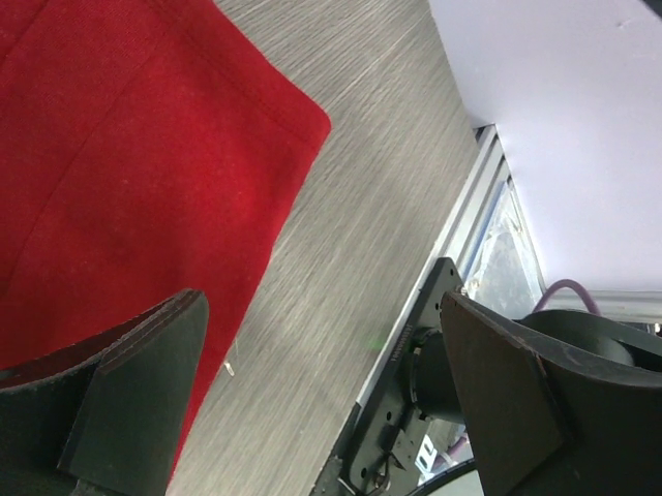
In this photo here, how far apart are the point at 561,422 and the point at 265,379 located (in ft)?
0.525

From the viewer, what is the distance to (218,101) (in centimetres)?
19.2

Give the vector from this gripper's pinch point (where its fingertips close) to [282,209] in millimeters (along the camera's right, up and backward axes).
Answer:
(-23, 40, -67)

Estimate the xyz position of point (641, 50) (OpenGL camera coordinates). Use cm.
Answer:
(27.8, 18.0, -36.1)

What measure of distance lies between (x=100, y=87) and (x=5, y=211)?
5.7 cm

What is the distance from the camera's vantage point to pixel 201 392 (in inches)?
6.98

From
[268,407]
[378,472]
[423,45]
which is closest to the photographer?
[268,407]

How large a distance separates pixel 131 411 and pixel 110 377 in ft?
0.046

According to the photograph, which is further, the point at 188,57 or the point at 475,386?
the point at 188,57

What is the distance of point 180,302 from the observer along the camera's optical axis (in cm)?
12.7

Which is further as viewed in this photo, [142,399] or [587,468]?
[142,399]

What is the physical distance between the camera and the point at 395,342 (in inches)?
11.85

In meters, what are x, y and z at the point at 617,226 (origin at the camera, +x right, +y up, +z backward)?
(0.348, 0.029, -0.491)

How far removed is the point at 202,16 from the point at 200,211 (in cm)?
9.2

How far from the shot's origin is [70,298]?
143 mm

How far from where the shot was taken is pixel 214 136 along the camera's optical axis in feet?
0.621

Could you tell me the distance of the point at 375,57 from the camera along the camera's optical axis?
0.974 ft

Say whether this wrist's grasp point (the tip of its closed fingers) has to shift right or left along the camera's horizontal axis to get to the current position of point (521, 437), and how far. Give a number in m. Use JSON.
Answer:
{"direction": "right", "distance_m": 0.045}

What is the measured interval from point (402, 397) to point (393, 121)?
205 mm

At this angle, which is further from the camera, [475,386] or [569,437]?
[475,386]

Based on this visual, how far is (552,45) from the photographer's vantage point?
391 millimetres

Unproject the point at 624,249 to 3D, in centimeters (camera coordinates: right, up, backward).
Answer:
(37.0, 0.1, -50.8)

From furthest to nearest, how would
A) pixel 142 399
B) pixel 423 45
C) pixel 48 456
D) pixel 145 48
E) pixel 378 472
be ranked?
pixel 423 45 > pixel 378 472 > pixel 145 48 > pixel 142 399 > pixel 48 456

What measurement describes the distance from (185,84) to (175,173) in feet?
0.136

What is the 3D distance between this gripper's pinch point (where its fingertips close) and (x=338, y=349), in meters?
0.113

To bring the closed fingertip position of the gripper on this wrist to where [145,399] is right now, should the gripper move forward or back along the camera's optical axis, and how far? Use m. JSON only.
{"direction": "back", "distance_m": 0.051}

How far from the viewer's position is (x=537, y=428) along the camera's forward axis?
0.267 feet
